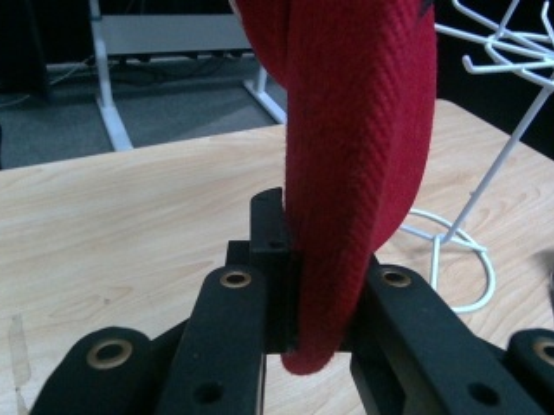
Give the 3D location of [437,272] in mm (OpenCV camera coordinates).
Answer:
(156, 63, 374)

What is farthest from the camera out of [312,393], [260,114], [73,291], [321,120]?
[260,114]

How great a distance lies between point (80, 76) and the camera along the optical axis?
1.796 metres

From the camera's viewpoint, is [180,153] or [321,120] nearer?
[321,120]

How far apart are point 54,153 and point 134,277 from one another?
127.4 cm

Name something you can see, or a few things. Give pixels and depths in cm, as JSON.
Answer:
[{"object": "red fabric cap", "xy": [350, 163], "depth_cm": 6.5}]

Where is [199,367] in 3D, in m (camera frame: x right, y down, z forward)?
(-0.011, 0.023, 0.052)

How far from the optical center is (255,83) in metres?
1.907

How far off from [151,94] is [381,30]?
1.906 meters

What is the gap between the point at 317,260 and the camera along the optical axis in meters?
0.076

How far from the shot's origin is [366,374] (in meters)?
0.077

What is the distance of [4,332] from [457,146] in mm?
602

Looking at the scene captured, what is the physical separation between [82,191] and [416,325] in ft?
1.255

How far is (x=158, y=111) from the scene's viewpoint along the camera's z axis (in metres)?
1.675

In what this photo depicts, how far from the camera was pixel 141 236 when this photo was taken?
1.126 feet

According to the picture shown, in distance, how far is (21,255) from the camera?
30.5 centimetres

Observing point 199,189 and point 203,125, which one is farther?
point 203,125

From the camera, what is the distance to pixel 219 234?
1.190ft
